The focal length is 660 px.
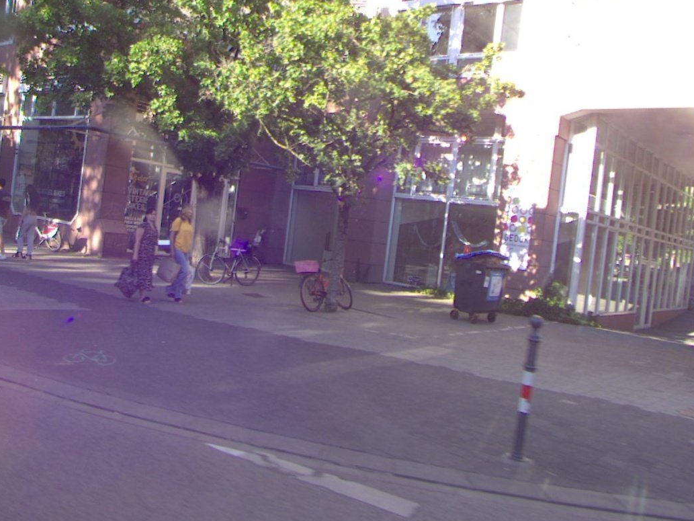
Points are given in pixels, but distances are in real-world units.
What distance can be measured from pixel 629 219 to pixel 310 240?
10262 millimetres

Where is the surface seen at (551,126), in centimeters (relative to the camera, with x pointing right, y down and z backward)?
(503, -319, -1676)

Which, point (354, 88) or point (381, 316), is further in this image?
point (381, 316)

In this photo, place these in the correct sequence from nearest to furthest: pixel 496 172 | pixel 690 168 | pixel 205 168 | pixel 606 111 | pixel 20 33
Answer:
pixel 20 33 → pixel 205 168 → pixel 606 111 → pixel 496 172 → pixel 690 168

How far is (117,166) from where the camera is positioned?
1698cm

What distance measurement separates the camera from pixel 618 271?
2237 centimetres

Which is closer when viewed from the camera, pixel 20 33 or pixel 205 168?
pixel 20 33

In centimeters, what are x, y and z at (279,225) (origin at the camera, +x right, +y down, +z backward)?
(-233, -116, -2247)

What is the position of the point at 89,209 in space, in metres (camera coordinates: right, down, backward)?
(-6.85, -1.30, -17.07)

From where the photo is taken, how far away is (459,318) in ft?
48.1

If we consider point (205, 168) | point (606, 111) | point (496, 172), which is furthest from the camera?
point (496, 172)

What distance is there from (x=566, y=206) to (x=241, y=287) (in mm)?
8569

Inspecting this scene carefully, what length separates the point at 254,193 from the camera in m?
21.5

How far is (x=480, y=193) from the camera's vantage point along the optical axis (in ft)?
62.6

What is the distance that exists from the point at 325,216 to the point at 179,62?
1280cm

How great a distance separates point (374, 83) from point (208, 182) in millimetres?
6842

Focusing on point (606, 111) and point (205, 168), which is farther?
point (606, 111)

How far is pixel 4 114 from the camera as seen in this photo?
20118 mm

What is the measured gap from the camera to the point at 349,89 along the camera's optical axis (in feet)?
34.5

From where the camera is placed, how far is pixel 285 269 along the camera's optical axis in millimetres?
21245

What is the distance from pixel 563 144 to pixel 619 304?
574 cm

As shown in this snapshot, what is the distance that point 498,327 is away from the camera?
1440 cm

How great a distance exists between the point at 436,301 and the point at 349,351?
29.5ft
